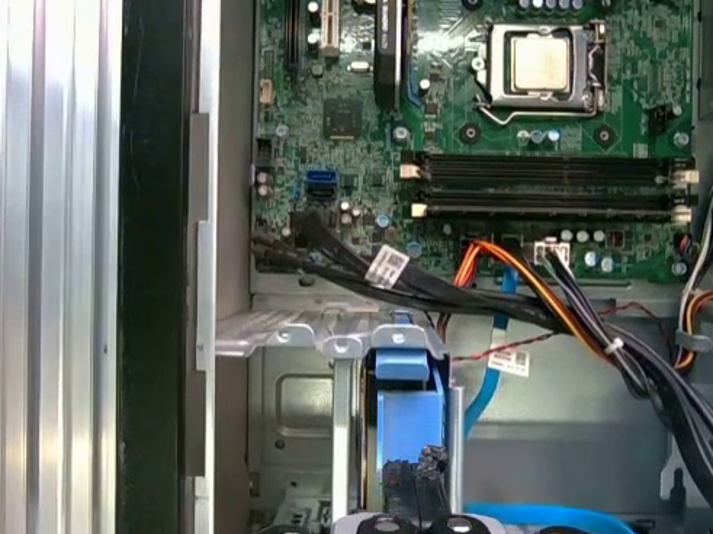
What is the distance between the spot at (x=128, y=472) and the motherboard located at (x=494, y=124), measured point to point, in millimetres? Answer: 247
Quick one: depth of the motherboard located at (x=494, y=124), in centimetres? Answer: 31.5
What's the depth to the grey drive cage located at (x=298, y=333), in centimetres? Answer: 18.1
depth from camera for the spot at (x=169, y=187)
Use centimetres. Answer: 16.5
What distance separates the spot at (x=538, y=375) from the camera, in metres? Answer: 0.335
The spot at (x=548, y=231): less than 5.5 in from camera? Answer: Nope.
